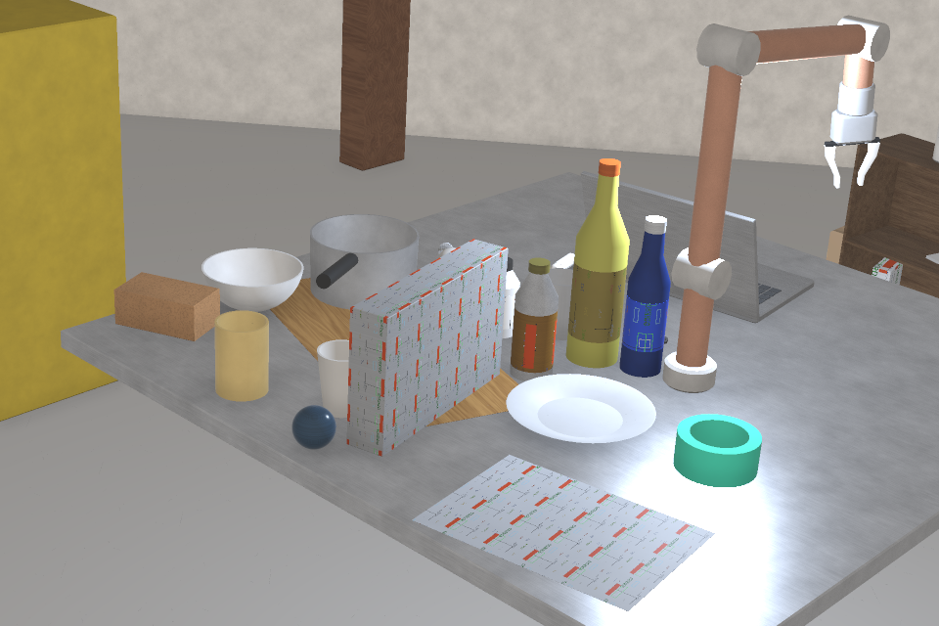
the mug at pixel (242, 355) vs the spot at (740, 119) closest	the mug at pixel (242, 355)
the spot at (832, 82) camera depth	5.34 m
deeper of the spot at (125, 312) and the spot at (275, 558)	the spot at (275, 558)
viewer distance to the plate at pixel (581, 408)	2.19 m
straight-line distance the mug at pixel (242, 355) to the plate at pixel (581, 408)	0.47 m
the spot at (724, 140) z-depth	2.12 m
the spot at (591, 409) z-depth	2.19 m
